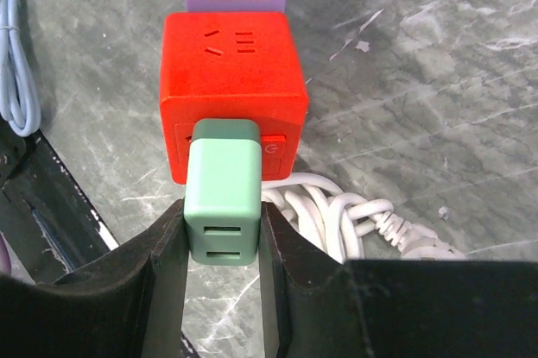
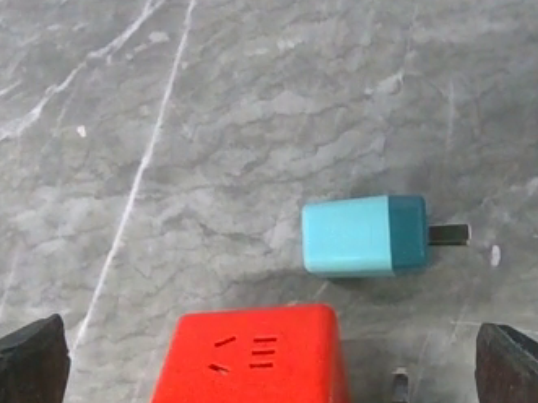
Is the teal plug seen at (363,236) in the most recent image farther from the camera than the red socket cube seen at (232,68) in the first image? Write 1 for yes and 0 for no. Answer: 1
